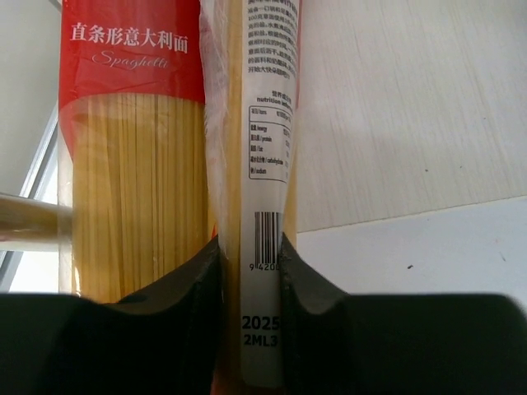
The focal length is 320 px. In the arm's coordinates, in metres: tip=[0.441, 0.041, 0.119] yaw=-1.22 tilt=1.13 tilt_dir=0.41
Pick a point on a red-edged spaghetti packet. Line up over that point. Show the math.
Red-edged spaghetti packet: pixel (132, 182)
Spot straight below the gripper: (250, 236)
Gap right in the image ≈ -0.059 m
Gap up in the image ≈ 0.027 m
Image right, in the arm's axes = (cos(yaw), sin(yaw)) = (cos(-1.22), sin(-1.22)) = (0.344, -0.939)
Image up, in the arm's axes = (-sin(yaw), cos(yaw)) = (0.939, 0.344)
Move = gap right * image right + gap up * image up = -0.059 * (0.344, -0.939) + 0.027 * (0.939, 0.344) = (0.005, 0.065) m
Target = tip + move = (0.441, 0.041) + (0.005, 0.065) = (0.446, 0.106) m
Distance to move = sqrt(0.005^2 + 0.065^2) = 0.065 m
Lined up to begin with (within 0.02 m)? 0.065 >= 0.02, so no
